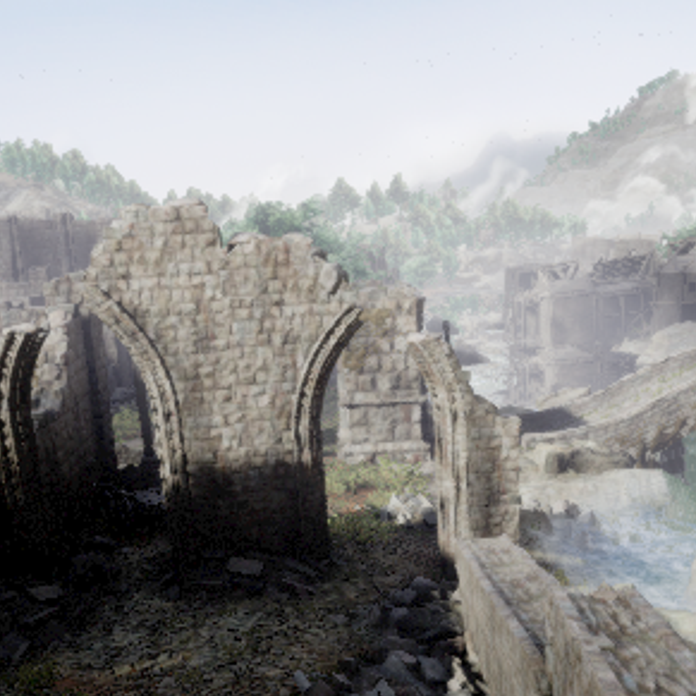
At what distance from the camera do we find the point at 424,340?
15848 mm

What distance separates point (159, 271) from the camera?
1547cm

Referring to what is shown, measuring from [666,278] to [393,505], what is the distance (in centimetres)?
6204

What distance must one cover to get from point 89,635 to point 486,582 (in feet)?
25.3

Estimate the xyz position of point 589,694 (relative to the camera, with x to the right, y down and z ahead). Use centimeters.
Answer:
(178, 256, 528)

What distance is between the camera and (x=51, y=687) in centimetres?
1130

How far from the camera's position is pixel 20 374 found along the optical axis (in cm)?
1560

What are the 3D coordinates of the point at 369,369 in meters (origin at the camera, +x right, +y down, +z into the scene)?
(0.77, 0.89, 26.59)

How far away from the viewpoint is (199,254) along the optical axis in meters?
15.5

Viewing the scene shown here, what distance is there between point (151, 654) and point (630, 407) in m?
24.2

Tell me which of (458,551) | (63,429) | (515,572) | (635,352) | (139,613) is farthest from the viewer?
(635,352)

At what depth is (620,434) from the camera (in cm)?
2901

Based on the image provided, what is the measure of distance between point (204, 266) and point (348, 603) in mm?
7213

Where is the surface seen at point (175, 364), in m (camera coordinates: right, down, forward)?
(-3.47, 0.43, 15.69)

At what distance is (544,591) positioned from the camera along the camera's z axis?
30.2ft

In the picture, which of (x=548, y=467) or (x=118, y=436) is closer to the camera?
(x=548, y=467)

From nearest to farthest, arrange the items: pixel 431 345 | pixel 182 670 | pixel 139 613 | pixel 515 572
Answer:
pixel 515 572, pixel 182 670, pixel 139 613, pixel 431 345

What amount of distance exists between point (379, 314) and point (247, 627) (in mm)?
14775

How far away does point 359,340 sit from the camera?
26480mm

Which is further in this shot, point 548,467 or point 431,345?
point 548,467

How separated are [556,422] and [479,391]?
26.8m

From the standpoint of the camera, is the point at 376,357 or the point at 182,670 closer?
the point at 182,670

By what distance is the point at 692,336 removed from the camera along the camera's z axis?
60.2m
